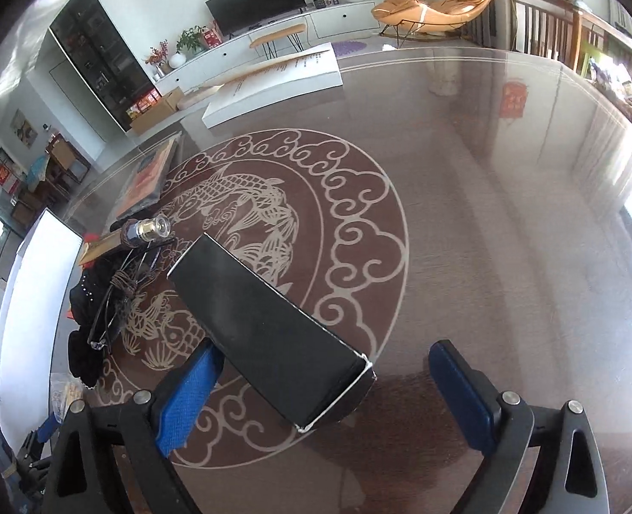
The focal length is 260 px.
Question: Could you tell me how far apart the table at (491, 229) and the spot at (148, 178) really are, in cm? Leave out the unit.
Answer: 36.0

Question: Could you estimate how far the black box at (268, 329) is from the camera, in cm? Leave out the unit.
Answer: 10.1

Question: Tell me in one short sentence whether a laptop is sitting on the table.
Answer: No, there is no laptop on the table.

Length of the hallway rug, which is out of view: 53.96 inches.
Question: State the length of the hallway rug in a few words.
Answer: 53.96 inches

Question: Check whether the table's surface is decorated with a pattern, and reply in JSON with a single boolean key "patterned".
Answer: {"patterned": true}

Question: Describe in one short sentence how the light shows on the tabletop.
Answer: The glossy tabletop shows soft reflections of the bright room.

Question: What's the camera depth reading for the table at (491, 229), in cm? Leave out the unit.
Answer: 14.4

